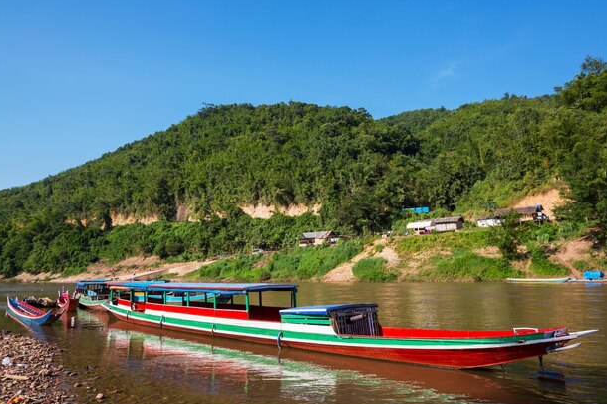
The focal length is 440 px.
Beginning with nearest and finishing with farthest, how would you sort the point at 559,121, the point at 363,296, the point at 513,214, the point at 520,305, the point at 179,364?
the point at 179,364
the point at 520,305
the point at 363,296
the point at 513,214
the point at 559,121

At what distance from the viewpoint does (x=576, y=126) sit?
6854cm

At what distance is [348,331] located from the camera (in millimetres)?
17617

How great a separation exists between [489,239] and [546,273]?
308 inches

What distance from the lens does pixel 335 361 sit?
17112 millimetres

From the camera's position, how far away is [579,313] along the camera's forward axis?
84.8ft

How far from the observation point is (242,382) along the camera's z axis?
49.4ft

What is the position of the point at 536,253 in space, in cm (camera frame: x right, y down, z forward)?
(2817, 627, 5260)

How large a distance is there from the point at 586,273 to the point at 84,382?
48.9 meters

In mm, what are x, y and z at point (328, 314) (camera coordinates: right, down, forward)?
(1008, 4559, 17589)

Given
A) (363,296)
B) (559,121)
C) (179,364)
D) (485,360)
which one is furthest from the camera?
(559,121)

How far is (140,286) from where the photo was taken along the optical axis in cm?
2874

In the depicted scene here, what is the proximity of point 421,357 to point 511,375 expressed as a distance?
2907 millimetres

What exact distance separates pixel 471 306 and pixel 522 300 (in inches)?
191

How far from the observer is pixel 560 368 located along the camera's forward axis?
14920 mm

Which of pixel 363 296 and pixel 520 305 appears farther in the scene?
pixel 363 296

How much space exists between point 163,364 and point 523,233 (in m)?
50.4

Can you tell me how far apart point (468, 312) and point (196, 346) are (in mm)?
17377

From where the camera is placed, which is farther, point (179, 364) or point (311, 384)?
point (179, 364)

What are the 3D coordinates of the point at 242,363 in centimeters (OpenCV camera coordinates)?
(-251, 668, 1797)

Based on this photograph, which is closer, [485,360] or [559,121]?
[485,360]

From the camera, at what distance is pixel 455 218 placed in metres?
69.9

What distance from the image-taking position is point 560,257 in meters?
51.6
